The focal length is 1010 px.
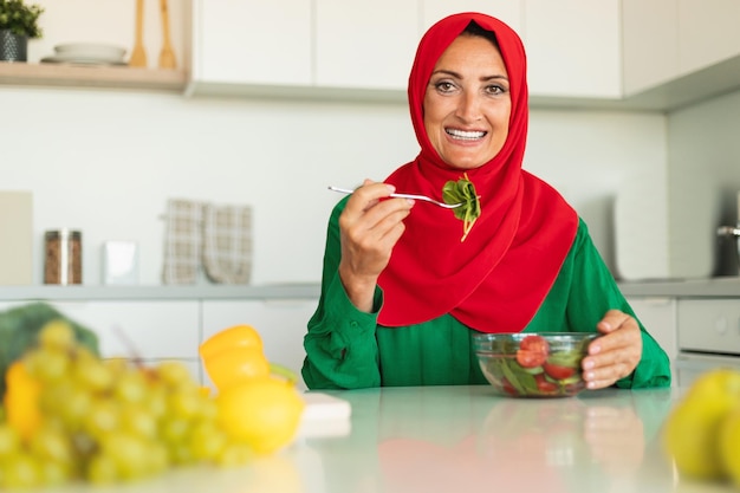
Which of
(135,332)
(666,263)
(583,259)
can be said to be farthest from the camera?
(666,263)

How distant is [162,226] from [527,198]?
2.01m

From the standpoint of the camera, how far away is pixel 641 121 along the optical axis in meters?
4.29

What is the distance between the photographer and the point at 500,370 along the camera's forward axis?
1.38m

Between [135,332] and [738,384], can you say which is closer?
[738,384]

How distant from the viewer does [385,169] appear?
3992 millimetres

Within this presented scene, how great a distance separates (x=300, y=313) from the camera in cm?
337

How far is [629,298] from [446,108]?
5.13 feet

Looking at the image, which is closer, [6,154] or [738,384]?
[738,384]

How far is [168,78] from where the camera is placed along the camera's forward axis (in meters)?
3.66

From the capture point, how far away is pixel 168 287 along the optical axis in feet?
10.7

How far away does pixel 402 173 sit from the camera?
7.47 feet

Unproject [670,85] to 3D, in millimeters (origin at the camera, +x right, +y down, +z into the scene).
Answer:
(1112, -594, 3734)

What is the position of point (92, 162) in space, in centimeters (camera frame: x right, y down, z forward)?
(-103, -31, 377)

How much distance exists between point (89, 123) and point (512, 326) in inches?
92.4

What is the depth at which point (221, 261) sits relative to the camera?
3.81 metres

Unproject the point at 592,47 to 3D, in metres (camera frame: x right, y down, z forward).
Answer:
(0.86, -0.77, 3.90)

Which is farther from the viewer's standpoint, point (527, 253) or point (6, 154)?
point (6, 154)

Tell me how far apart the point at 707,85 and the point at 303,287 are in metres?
1.70

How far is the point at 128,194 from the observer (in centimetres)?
379

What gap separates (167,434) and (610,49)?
11.5 ft

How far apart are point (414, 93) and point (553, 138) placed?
213cm

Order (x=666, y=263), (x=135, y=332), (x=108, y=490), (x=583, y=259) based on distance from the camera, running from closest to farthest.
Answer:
(x=108, y=490) < (x=583, y=259) < (x=135, y=332) < (x=666, y=263)
